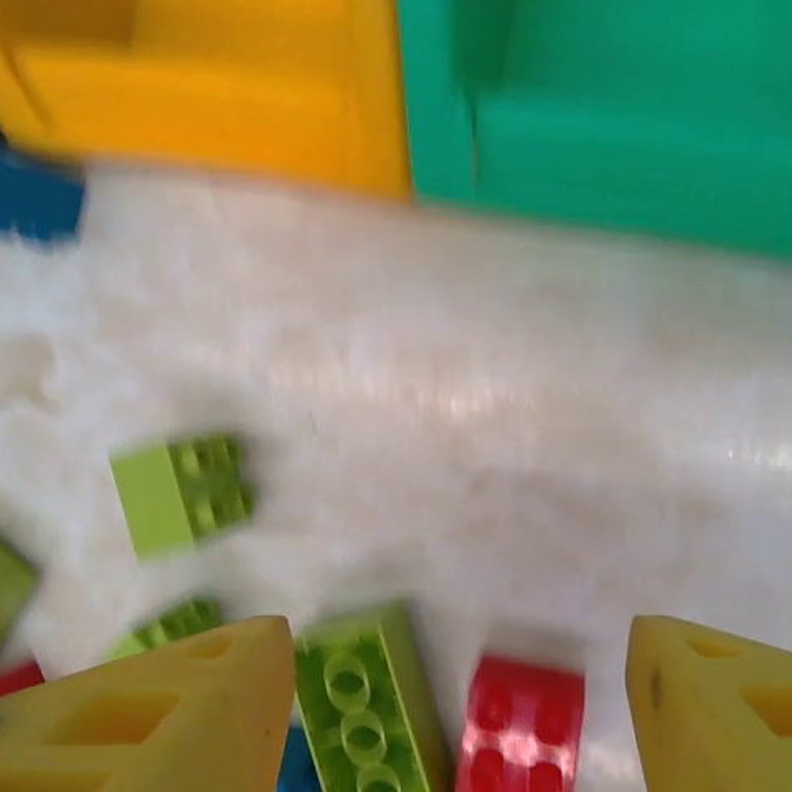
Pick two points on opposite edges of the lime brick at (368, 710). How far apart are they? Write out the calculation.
Physical span ≈ 3.7 cm
Edges: (306, 728), (430, 694)
Span in pixels = √((430 − 306)² + (728 − 694)²) = 129 px
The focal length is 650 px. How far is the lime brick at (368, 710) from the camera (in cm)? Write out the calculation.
Depth = focal length × physical span / span in pixels = 650 × 3.7 / 129 = 18.6 cm
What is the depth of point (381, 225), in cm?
19.7
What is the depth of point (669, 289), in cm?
18.1
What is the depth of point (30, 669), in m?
0.225
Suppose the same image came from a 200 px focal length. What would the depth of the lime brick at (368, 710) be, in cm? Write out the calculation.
Depth = focal length × physical span / span in pixels = 200 × 3.7 / 129 = 5.7 cm
